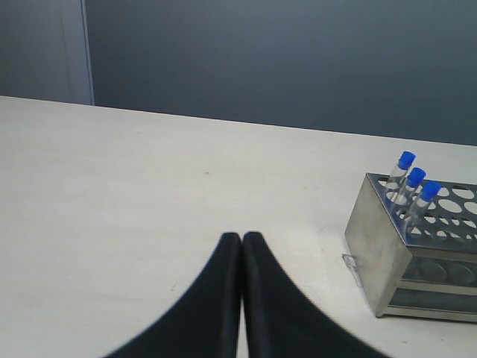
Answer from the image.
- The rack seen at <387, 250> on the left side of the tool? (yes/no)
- no
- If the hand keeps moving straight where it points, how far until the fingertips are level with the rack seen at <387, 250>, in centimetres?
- 19.0 centimetres or so.
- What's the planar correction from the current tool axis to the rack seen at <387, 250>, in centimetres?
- Move 13.7 centimetres right and 12.3 centimetres down.
